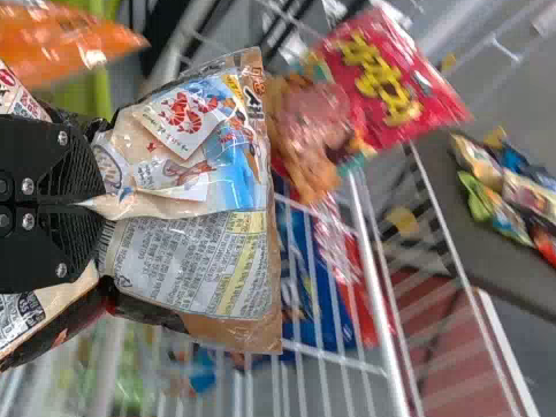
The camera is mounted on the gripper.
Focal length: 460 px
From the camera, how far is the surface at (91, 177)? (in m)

0.148 m

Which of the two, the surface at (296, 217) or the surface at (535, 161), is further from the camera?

the surface at (535, 161)

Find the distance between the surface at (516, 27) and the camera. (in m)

1.740 m

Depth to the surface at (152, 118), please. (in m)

0.162 m

